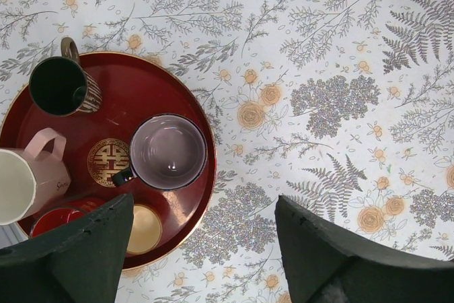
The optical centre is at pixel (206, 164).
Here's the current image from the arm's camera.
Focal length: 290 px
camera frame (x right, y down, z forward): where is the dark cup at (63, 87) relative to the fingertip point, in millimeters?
-181, -117, 220
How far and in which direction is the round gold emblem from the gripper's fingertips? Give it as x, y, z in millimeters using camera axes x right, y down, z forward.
-138, -24, 268
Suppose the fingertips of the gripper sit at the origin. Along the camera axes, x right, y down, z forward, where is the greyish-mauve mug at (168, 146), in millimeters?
-50, -44, 247
